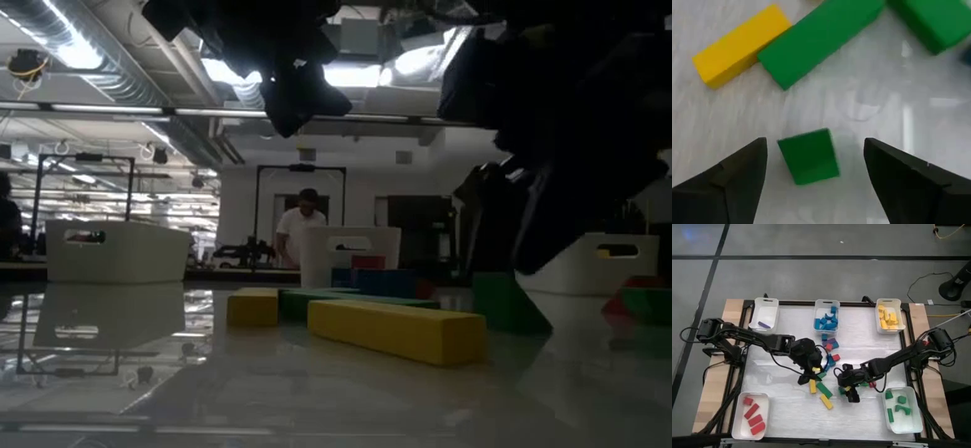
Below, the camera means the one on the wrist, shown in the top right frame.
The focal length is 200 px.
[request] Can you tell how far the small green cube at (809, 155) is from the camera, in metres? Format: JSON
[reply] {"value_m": 0.116}
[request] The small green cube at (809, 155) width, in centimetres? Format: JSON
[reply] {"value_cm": 2.9}
